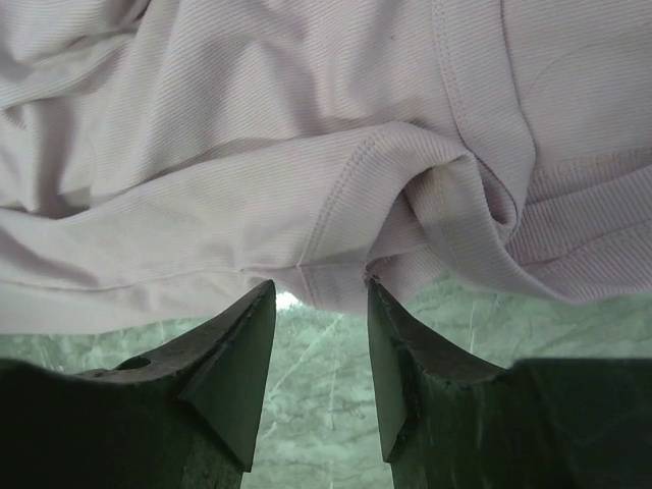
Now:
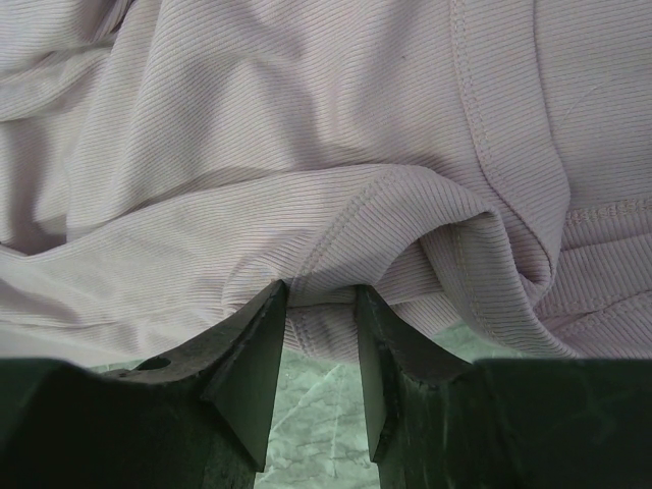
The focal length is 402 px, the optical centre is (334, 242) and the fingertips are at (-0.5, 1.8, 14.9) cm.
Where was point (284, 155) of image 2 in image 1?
[289, 125]
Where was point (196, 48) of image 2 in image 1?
[212, 30]
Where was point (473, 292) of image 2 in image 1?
[452, 237]
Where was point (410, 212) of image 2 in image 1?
[399, 160]
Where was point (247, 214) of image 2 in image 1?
[254, 180]
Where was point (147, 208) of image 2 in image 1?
[164, 177]
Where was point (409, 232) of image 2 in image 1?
[399, 179]
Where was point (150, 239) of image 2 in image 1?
[165, 206]
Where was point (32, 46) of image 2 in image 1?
[67, 30]
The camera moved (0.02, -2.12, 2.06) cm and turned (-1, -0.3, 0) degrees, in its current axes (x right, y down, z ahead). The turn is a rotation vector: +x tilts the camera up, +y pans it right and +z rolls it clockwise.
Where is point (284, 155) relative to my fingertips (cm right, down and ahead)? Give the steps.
Same point in image 1: (289, 125)
Lens distortion: small
With the camera's turn undone = (289, 125) rotated by (1, 0.3, 0) degrees = (291, 117)
Disparity in y = 117 − 155 = -38 px
Pixels from centre = 117 − 242 = -125 px
Depth = (focal length × move down − pixels from centre × move ahead) ÷ disparity = (402 × (-2.12) − (-125) × 2.06) ÷ (-38) = (-852.24 − (-257.5)) ÷ (-38) = -594.74 ÷ (-38) = 15.7 cm
Right of the camera = (x − centre x) × depth ÷ focal length = (284 − 334) × 15.7 ÷ 402 = -2.0 cm
Down from the camera = (y − centre y) × depth ÷ focal length = (155 − 242) × 15.7 ÷ 402 = -3.4 cm
Offset = (right, down, depth) − fingertips = (-2.0, -3.4, 15.7) − (-0.5, 1.8, 14.9) = (-1.5, -5.2, 0.8) cm
Would the fingertips close on that exact spot? no
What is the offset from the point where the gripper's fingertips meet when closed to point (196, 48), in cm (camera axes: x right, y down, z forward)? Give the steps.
Same point in image 1: (212, 30)
Lens distortion: small
With the camera's turn undone = (212, 30) rotated by (1, 0.3, 0) degrees = (213, 21)
Disparity in y = 21 − 48 = -27 px
Pixels from centre = 21 − 242 = -221 px
Depth = (focal length × move down − pixels from centre × move ahead) ÷ disparity = (402 × (-2.12) − (-221) × 2.06) ÷ (-27) = (-852.24 − (-455.26)) ÷ (-27) = -396.98 ÷ (-27) = 14.7 cm
Right of the camera = (x − centre x) × depth ÷ focal length = (196 − 334) × 14.7 ÷ 402 = -5.0 cm
Down from the camera = (y − centre y) × depth ÷ focal length = (48 − 242) × 14.7 ÷ 402 = -7.1 cm
Offset = (right, down, depth) − fingertips = (-5.0, -7.1, 14.7) − (-0.5, 1.8, 14.9) = (-4.5, -8.9, -0.2) cm
Would the fingertips close on that exact spot? no
